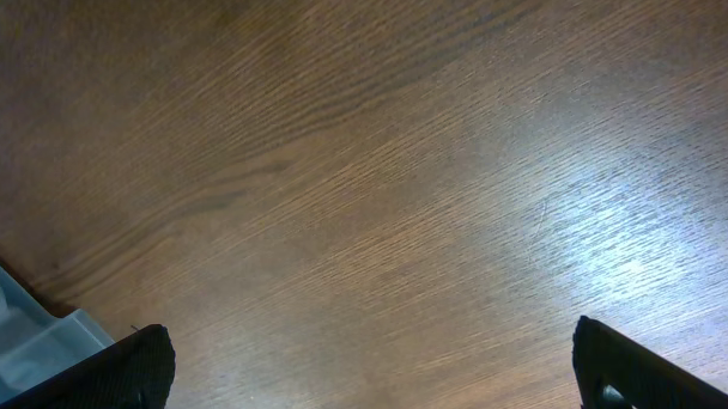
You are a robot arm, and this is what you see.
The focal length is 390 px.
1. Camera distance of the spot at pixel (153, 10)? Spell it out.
Twenty-two centimetres
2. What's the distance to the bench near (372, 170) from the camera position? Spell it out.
Twenty-five centimetres
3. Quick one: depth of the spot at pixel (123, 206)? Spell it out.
Twenty-seven centimetres
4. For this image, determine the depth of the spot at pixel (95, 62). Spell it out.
Twenty-four centimetres
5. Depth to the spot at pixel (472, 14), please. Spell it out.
Twenty-one centimetres
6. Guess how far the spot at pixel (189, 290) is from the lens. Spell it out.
Twenty-nine centimetres
